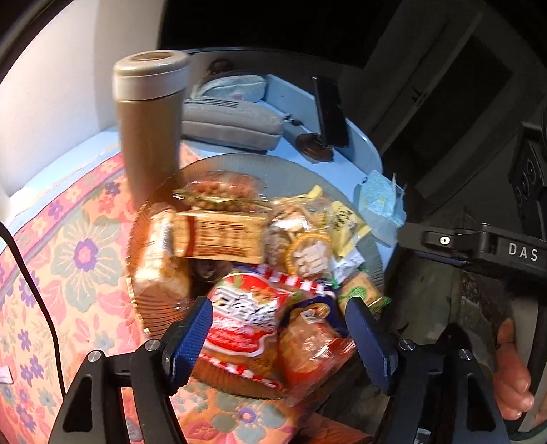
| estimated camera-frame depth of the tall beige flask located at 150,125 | 15.5 centimetres. |
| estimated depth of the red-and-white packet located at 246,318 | 14.2 centimetres. |
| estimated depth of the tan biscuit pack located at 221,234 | 16.3 centimetres. |
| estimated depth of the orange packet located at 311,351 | 13.7 centimetres. |
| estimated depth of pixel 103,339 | 15.9 centimetres. |
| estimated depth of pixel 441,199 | 168.1 centimetres. |
